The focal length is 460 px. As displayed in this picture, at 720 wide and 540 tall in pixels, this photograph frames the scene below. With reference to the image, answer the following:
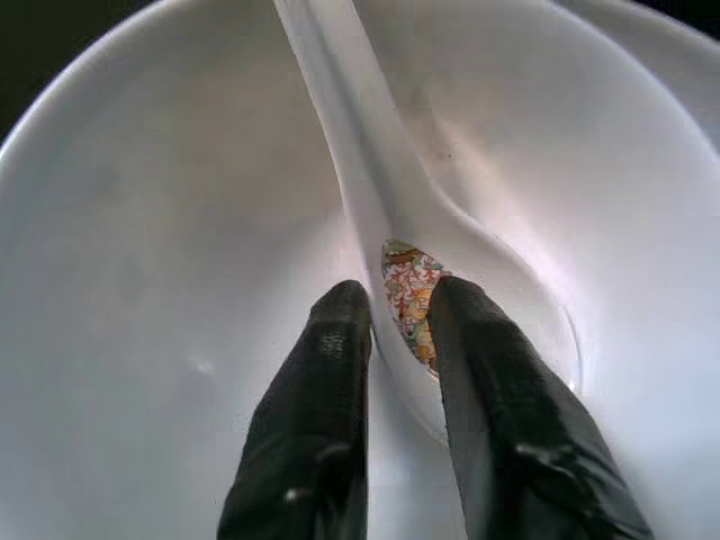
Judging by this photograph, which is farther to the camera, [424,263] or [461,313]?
[424,263]

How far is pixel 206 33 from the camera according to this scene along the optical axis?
9.8 cm

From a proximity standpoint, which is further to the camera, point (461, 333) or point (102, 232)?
point (102, 232)

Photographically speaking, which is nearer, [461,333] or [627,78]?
[461,333]

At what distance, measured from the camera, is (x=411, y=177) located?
0.389 feet

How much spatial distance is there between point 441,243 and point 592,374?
0.052 m

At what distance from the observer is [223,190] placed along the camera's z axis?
0.115 metres

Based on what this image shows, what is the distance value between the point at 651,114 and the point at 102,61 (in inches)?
4.51

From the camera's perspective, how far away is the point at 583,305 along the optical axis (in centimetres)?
12.3

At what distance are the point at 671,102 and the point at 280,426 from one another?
10.5 cm

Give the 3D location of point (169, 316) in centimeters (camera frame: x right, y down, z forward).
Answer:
(-4.7, 1.3, 11.3)

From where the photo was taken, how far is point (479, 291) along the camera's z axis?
91 mm

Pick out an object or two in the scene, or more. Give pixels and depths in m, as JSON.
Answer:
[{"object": "white bowl", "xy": [134, 281], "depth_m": 0.107}, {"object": "white ceramic spoon", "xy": [394, 214], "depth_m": 0.119}]

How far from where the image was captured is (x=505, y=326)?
7.5 cm

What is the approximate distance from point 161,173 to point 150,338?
0.039 m

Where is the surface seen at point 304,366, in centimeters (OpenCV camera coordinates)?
(-0.8, 1.5, 6.9)

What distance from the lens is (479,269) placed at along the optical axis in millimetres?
122

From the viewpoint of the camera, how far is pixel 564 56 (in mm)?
107
